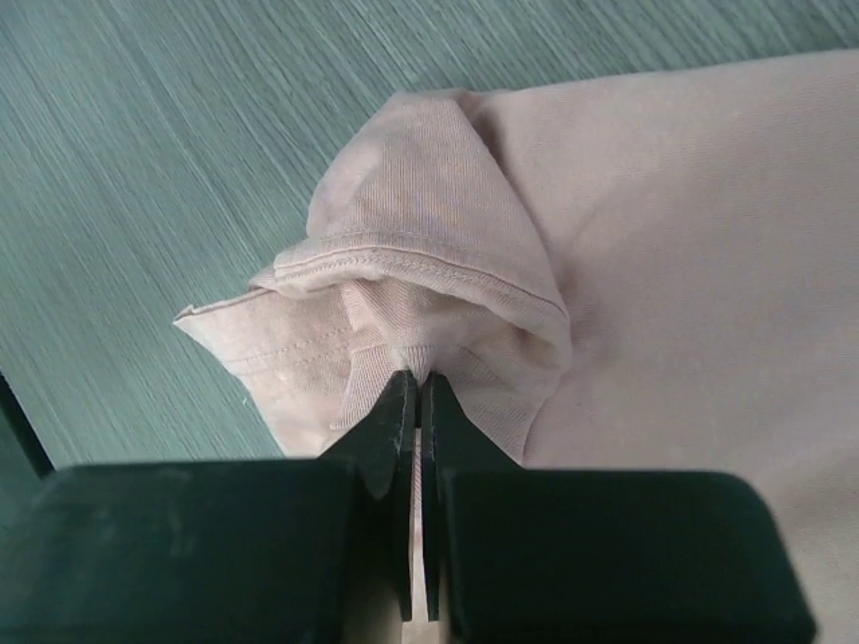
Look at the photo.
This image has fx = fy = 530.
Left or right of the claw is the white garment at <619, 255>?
Confirmed: right.
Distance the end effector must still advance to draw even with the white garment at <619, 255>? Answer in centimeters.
Roughly 3.0 cm ahead of the tips.
